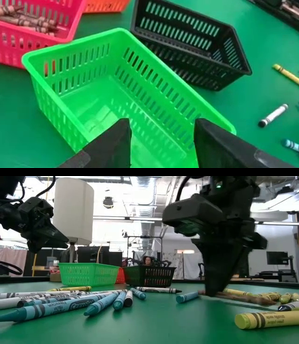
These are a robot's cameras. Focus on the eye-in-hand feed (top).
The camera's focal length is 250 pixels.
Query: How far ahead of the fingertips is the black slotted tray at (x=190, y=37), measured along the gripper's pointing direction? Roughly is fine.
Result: 30 centimetres
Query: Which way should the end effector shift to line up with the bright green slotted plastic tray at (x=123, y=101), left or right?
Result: Left
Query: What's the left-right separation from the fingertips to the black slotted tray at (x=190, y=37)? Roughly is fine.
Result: Right by 7 centimetres
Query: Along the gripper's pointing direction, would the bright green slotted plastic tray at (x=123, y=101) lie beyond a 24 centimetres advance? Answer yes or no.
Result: No
